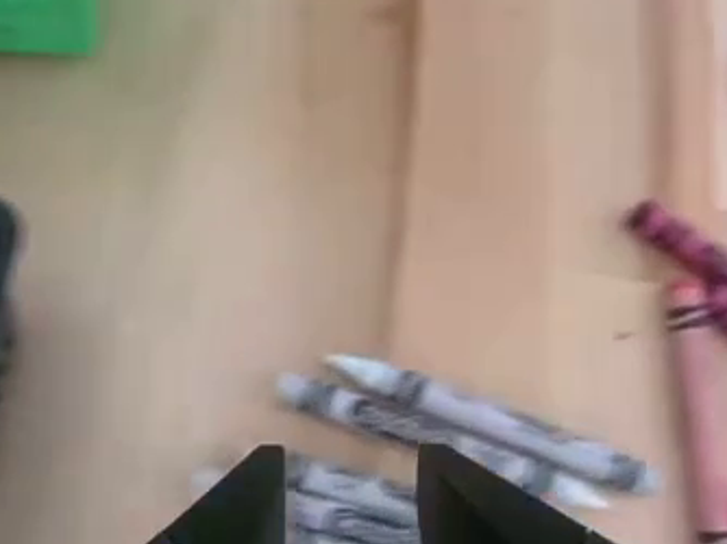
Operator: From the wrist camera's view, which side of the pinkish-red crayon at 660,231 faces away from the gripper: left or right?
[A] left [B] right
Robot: [B]
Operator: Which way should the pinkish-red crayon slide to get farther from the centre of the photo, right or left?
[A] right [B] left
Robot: [A]
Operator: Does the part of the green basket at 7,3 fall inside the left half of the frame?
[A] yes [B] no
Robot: [A]
